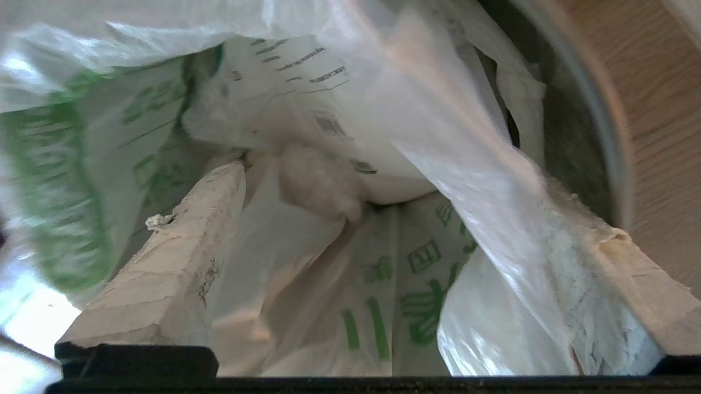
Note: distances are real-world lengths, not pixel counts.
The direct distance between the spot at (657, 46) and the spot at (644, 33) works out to 2.1 centimeters.
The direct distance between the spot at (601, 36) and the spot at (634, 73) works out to 5.5 centimeters.
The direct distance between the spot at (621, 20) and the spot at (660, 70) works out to 7.0 centimeters.
